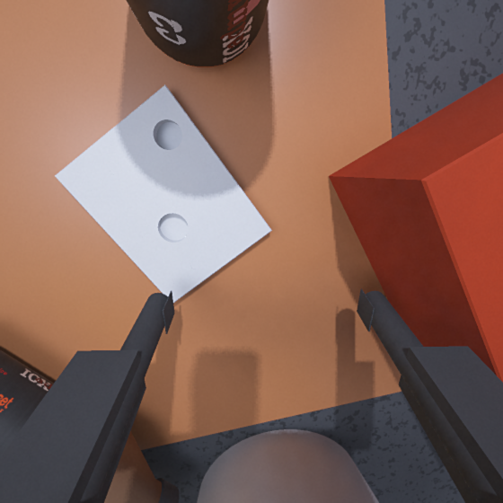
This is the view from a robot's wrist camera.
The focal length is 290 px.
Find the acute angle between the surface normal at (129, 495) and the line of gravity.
55 degrees
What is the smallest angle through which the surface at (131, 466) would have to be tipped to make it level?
80 degrees
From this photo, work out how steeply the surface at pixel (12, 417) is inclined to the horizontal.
59 degrees
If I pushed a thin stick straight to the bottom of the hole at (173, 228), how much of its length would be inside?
6 millimeters
